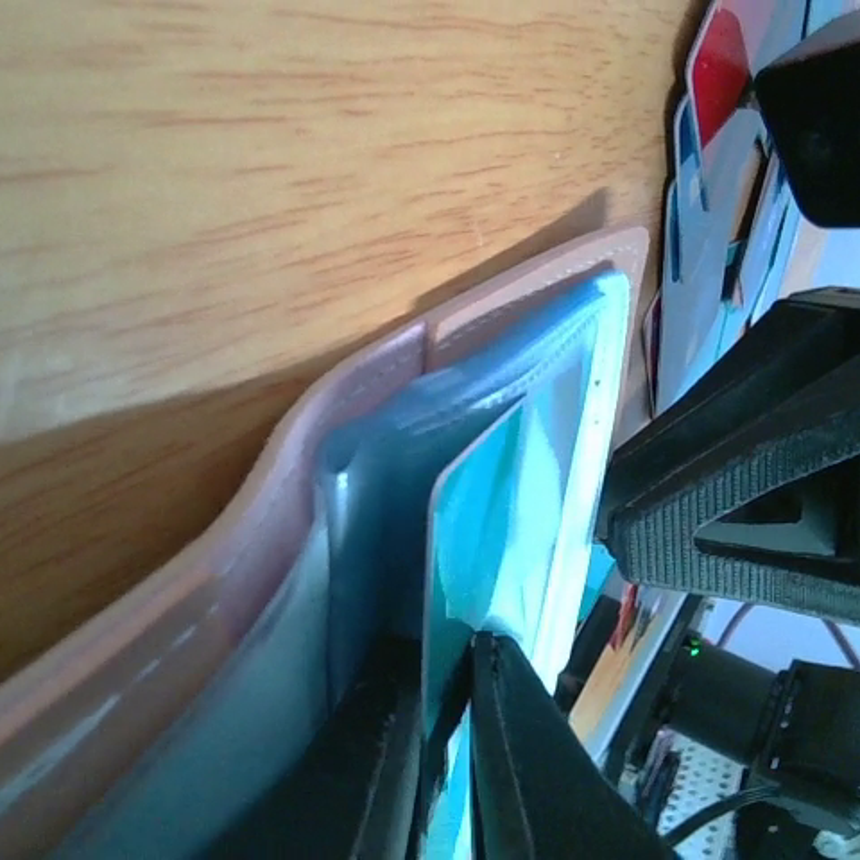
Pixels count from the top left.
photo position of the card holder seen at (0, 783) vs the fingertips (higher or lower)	Lower.
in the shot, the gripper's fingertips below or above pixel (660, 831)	Above.
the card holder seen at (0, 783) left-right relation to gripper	Left.
